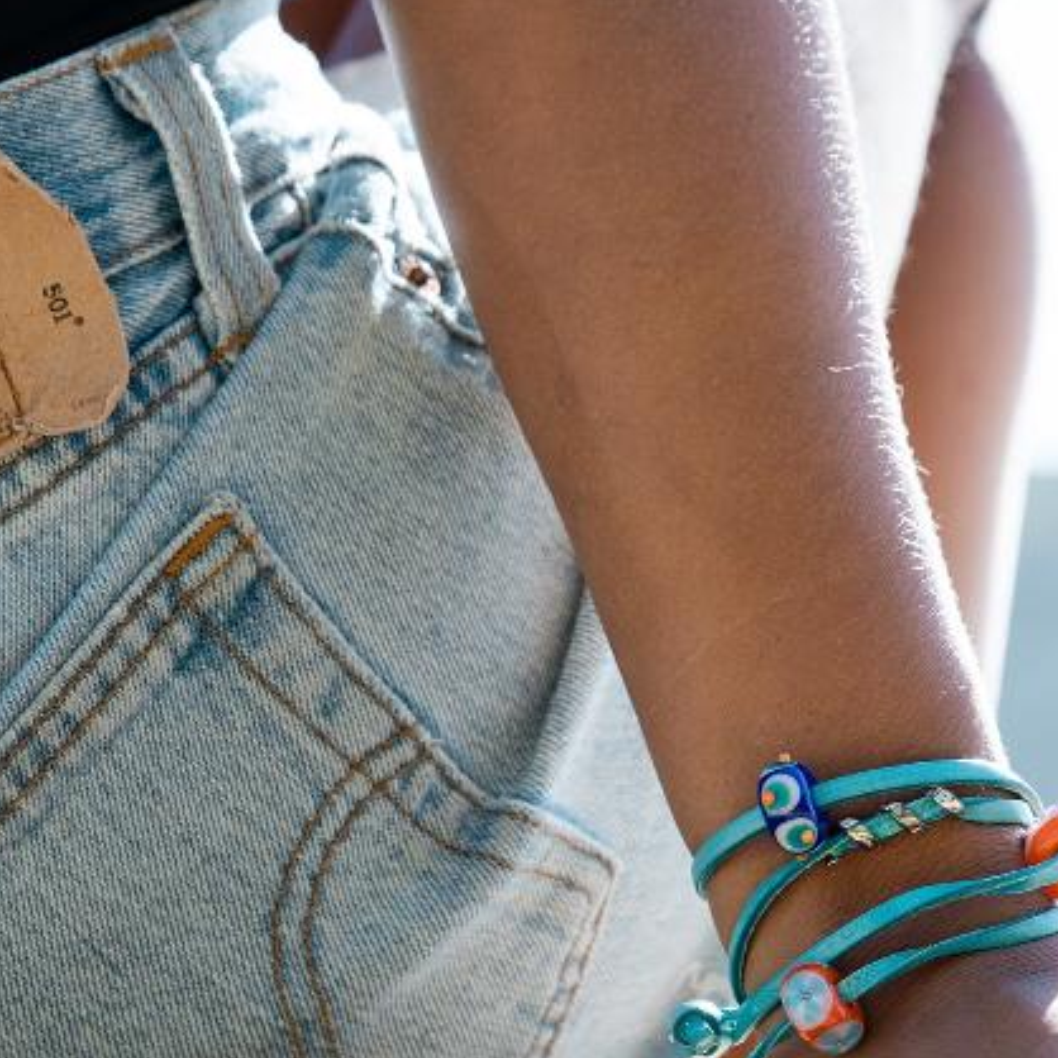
Give your best guess for how wide the belt loop near column 201, row 180 is.
Answer:
11 mm.
How long is the belt loop near column 201, row 180 at its longest point?
a: 111 mm b: 50 mm
Answer:
b
The belt loop near column 201, row 180 is how far from the camera?
a: 1342 mm b: 753 mm
Answer:
b
